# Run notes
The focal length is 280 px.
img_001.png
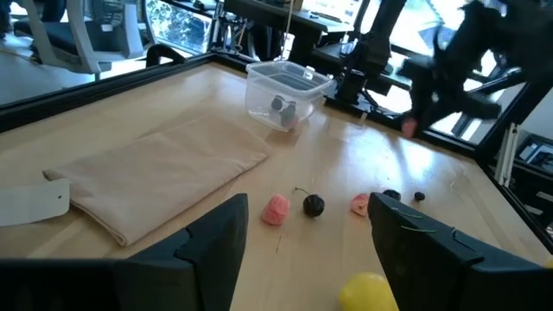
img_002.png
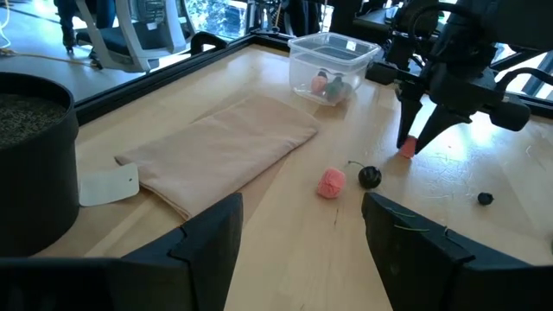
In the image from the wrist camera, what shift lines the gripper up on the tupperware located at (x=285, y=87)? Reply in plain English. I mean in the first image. The sideways and vertical offset from the gripper's axis to the tupperware located at (x=285, y=87) is 0.1 centimetres left and 1.0 centimetres up.
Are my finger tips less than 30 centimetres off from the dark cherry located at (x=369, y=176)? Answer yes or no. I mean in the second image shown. yes
